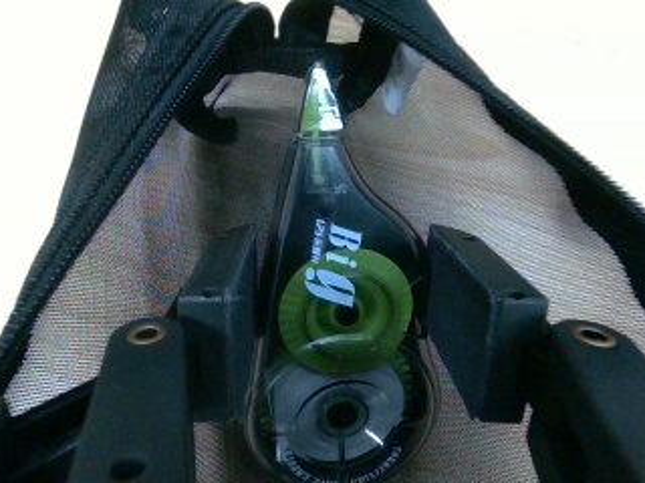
Point (299,445) or point (537,202): which one is nearer the camera?
[a] point (299,445)
[b] point (537,202)
a
Find the depth of point (65,413).
[a] 6.4 centimetres
[b] 1.9 centimetres
[c] 1.0 centimetres
[d] 3.4 centimetres
a
I need to know if point (196,190) is closer than 30 centimetres to the camera.
[a] No
[b] Yes
b
How far away from the viewer does point (504,250) sit?
[a] 15.3 centimetres
[b] 30.5 centimetres
a
Give the depth of point (371,246) relative to the camera.
[a] 2.0 centimetres
[b] 0.9 centimetres
[c] 4.3 centimetres
[d] 9.3 centimetres
d
